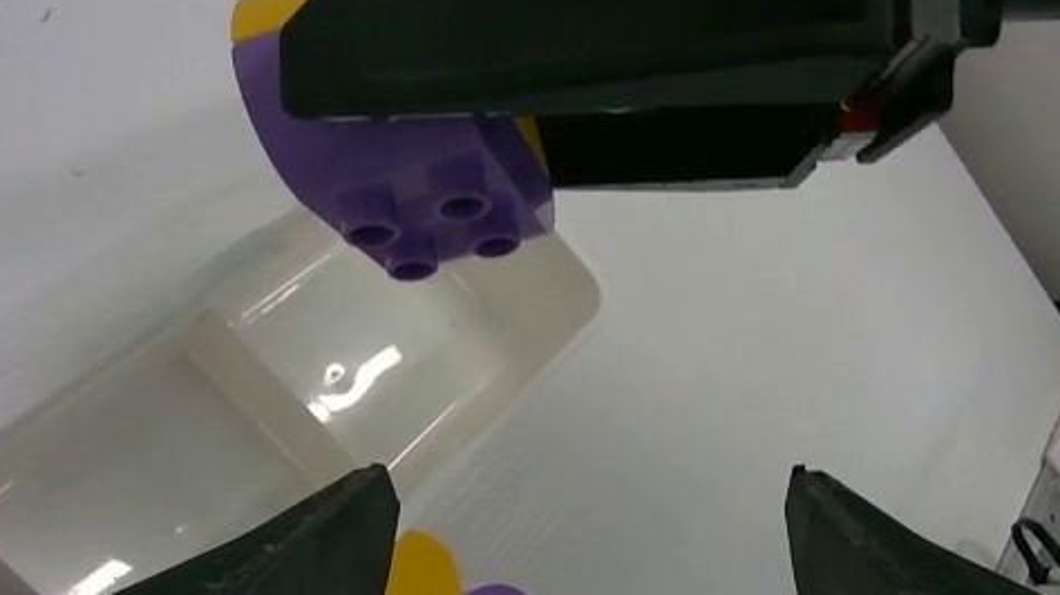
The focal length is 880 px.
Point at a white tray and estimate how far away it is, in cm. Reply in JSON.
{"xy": [316, 367], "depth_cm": 32.7}
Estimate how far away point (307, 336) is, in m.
0.328
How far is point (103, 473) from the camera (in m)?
0.274
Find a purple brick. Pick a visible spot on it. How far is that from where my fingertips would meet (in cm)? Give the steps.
Where the fingertips would meet: pixel (585, 491), depth: about 14.9 cm
Purple brick: pixel (421, 191), depth: about 13.8 cm
Ahead = object depth - fingertip depth = 13.8 - 14.9 = -1.1 cm
Right of the fingertips: about -2.5 cm
Down from the fingertips: about -4.8 cm
Total distance = sqrt(ahead^2 + right^2 + down^2) = sqrt((-1.1)^2 + (-2.5)^2 + (-4.8)^2) = 5.5 cm
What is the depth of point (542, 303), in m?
0.366
